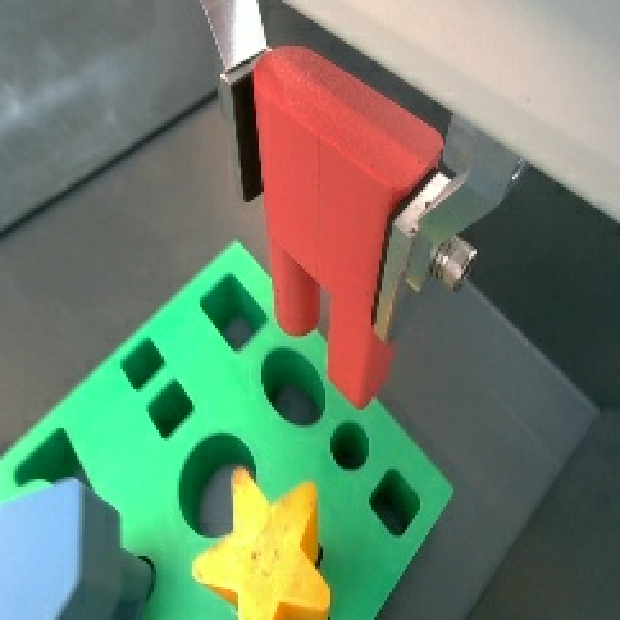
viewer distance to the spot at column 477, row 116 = 7 centimeters.
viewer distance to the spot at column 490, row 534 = 29 centimeters.
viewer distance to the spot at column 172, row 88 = 50 centimeters.
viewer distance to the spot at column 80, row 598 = 16 centimeters.
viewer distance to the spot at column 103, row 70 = 47 centimeters.
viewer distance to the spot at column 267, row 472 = 27 centimeters.
